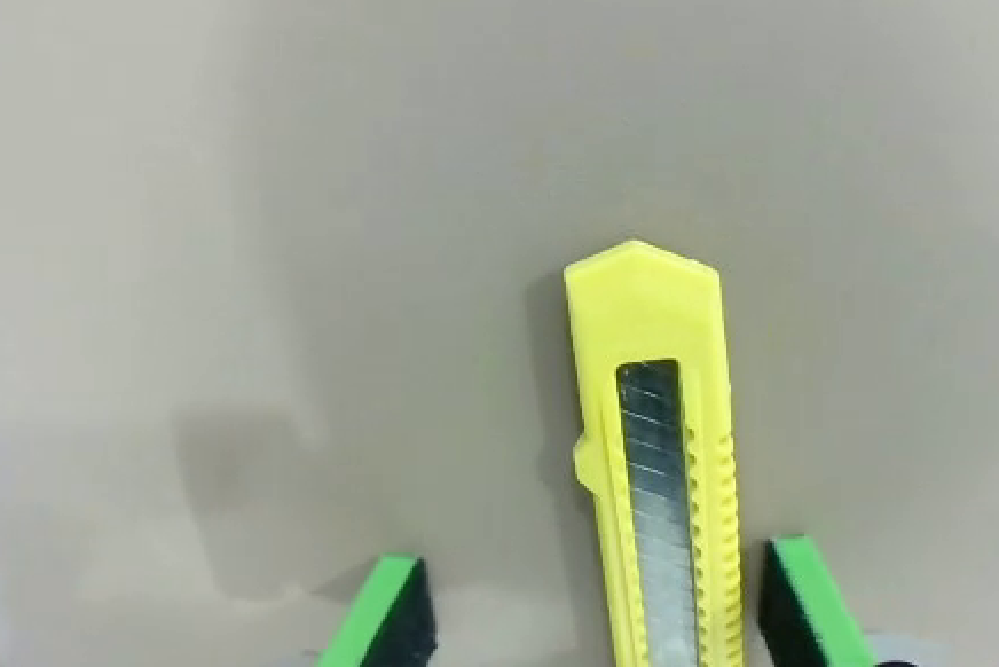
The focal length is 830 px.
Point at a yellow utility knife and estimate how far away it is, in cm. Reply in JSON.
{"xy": [654, 454], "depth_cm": 13.0}
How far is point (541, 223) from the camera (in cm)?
12.3
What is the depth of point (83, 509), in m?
0.142
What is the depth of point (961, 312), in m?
0.132
